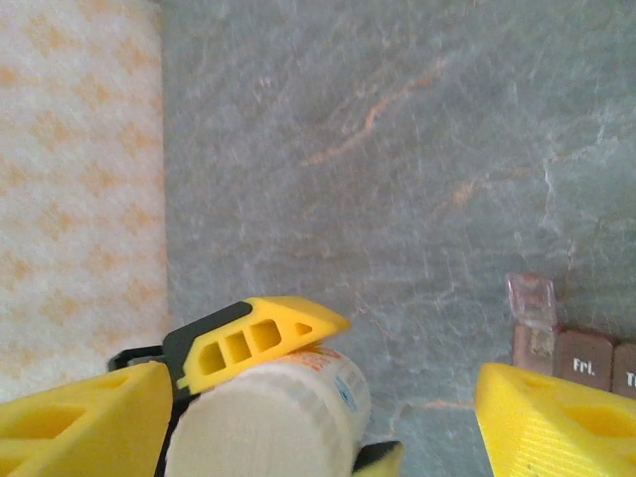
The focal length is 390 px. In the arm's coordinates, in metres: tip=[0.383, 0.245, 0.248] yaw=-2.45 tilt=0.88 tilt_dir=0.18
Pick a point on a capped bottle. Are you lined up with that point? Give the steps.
Capped bottle: at (267, 427)
Going straight down, the gripper lands at: (323, 381)
Offset right in the image ≈ -0.004 m
Offset up in the image ≈ -0.008 m
Image right, in the arm's axes = (cos(yaw), sin(yaw)) = (cos(-2.45), sin(-2.45)) = (-0.770, -0.638)
Image up, in the arm's axes = (-sin(yaw), cos(yaw)) = (0.638, -0.770)
Move = offset right × image right + offset up × image up = -0.004 × (-0.770, -0.638) + (-0.008) × (0.638, -0.770) = (-0.002, 0.009) m
New position = tip + move = (0.383, 0.245) + (-0.002, 0.009) = (0.381, 0.254) m
Length of the move = √((-0.002)² + 0.009²) = 0.009 m
Lined up (within 0.02 m)? 0.009 < 0.02, so yes
